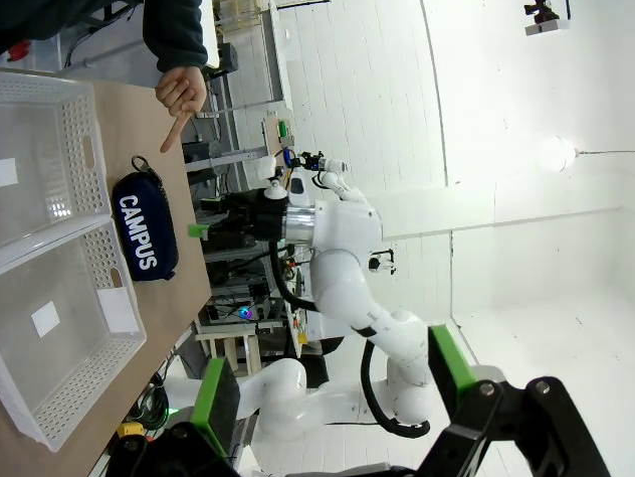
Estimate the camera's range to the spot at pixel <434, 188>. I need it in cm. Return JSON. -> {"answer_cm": 429.4}
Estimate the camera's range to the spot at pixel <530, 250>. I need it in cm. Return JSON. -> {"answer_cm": 433.3}
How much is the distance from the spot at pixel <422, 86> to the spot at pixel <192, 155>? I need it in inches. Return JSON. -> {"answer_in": 113.7}
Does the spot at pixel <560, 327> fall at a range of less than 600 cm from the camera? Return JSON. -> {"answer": true}
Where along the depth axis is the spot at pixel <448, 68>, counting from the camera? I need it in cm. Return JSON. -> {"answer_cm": 378.2}
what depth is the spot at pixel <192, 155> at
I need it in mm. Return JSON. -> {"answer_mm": 2302}
